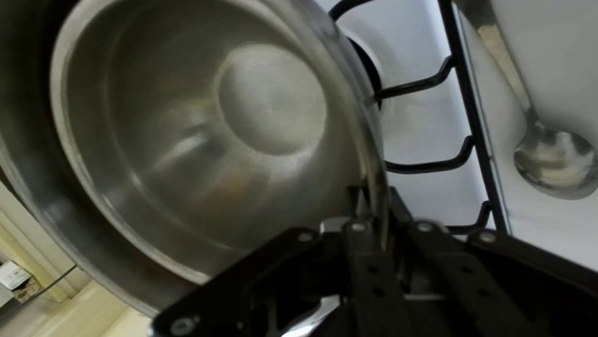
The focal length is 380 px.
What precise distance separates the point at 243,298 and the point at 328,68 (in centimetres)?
7.6

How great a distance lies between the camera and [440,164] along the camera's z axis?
10.57 inches

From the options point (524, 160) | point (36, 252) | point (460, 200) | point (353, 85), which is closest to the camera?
point (353, 85)

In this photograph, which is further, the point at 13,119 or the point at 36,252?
the point at 36,252

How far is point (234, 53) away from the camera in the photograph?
20.3cm

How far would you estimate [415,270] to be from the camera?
4.59 inches

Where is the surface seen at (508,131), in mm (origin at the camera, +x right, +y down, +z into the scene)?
(135, -24, 242)

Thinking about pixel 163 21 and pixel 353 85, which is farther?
pixel 163 21

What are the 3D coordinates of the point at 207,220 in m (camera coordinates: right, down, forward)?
(-0.057, 0.033, 0.234)

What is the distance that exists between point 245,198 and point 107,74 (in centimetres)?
10.3

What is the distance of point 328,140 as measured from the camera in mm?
211

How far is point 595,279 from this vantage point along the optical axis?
0.100m

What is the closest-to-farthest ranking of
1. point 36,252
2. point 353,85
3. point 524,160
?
point 353,85 < point 524,160 < point 36,252

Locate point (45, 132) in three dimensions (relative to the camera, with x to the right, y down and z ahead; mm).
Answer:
(-137, -19, 205)

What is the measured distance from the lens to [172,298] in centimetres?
21.4

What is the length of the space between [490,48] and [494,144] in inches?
2.60

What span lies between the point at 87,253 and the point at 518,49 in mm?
267

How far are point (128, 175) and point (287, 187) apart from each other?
95 mm

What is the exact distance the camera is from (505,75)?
0.222m

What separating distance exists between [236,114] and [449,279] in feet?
0.545

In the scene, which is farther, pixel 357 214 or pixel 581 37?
pixel 581 37

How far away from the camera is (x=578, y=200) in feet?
0.807

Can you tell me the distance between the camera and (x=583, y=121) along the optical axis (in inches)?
8.60
